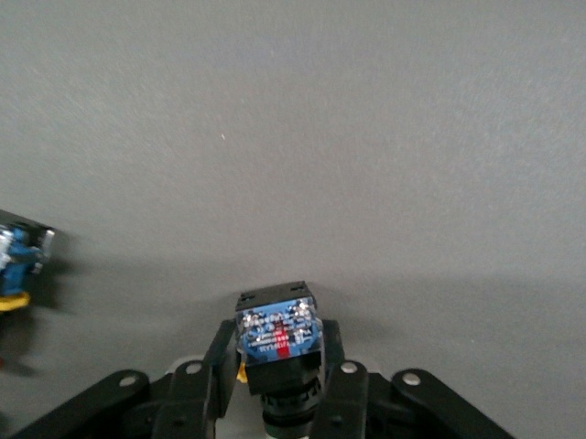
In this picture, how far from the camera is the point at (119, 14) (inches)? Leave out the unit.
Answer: 6.9
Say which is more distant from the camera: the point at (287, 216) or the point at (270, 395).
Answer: point at (287, 216)
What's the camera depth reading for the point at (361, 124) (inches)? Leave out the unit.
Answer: 7.0
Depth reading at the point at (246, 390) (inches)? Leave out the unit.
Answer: 7.3
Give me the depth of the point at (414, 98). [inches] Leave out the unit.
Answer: 7.0
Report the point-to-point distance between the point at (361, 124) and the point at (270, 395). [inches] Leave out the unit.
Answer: 5.2
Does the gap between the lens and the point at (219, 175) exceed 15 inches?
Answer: No.
